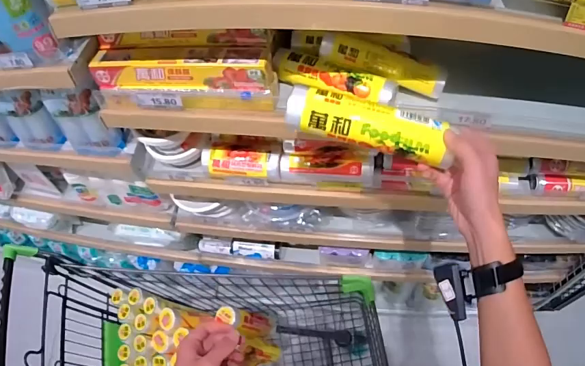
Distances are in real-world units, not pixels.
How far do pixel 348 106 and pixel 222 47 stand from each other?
27.1 cm

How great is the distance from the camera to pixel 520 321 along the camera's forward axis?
0.401 metres

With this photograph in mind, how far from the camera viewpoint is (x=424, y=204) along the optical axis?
2.855ft

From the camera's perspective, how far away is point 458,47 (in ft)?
2.028

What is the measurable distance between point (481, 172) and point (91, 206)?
3.434 feet

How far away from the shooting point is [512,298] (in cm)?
41.3

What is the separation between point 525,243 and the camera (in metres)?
1.023

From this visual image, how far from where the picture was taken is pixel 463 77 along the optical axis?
2.079 ft

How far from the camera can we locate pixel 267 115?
0.683 m

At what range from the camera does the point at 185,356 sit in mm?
485

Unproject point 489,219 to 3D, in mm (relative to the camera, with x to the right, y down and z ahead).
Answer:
(222, 44, 441)

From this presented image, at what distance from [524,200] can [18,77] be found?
107.4cm

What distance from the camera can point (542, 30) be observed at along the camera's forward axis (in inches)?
17.89

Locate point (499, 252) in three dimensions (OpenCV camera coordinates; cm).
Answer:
(23.5, 8.2, 43.7)

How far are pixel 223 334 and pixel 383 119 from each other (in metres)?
0.337

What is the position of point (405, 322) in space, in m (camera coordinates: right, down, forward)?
(0.434, 0.545, 1.538)

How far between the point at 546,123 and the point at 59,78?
848 mm
